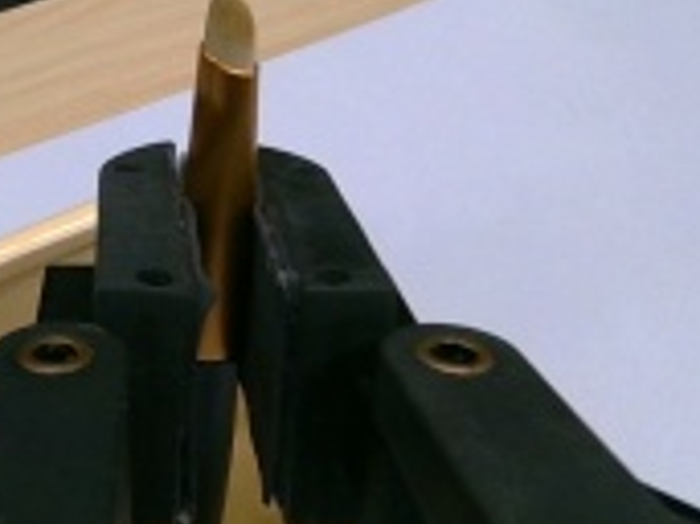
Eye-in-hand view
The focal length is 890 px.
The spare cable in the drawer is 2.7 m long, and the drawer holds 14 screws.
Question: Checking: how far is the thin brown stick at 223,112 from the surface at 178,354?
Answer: About 2.8 centimeters

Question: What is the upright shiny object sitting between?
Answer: Two black gripper jaws

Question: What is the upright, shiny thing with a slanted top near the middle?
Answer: A slim copper-coloured tube

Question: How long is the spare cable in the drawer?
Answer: The spare cable is 2.7 m long.

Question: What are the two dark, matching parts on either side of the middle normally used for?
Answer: Gripping and holding objects

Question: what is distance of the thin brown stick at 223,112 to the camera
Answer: About 9.4 centimeters

